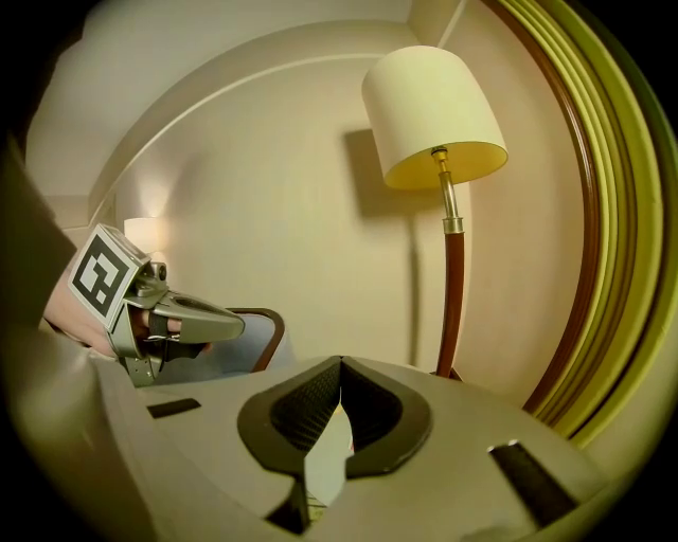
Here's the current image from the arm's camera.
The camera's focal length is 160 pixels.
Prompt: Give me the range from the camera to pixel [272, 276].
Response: About 809 millimeters

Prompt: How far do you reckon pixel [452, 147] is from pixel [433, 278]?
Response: About 607 millimeters

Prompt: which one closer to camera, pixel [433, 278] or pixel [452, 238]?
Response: Pixel [452, 238]

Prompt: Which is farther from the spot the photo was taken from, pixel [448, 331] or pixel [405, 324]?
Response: Pixel [405, 324]

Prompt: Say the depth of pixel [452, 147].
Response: About 363 millimeters

